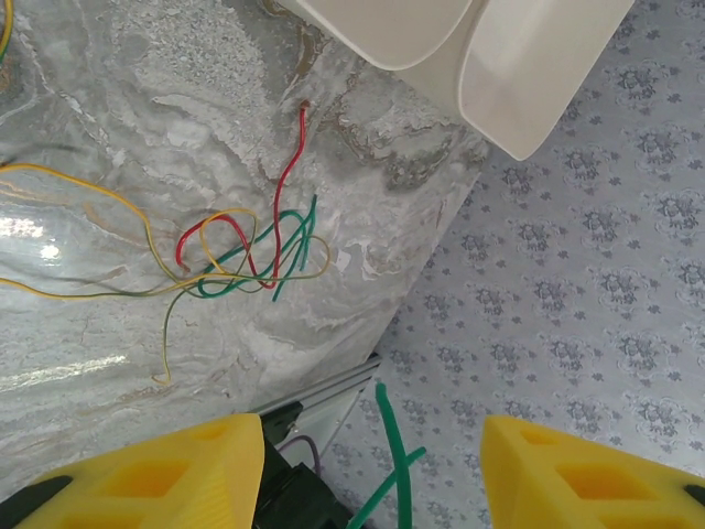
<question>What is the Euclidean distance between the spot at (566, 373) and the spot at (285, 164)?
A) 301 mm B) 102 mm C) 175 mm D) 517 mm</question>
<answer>D)</answer>
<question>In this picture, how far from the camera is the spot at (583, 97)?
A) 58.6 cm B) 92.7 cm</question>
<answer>A)</answer>
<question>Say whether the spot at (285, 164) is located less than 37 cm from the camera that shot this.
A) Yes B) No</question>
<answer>A)</answer>
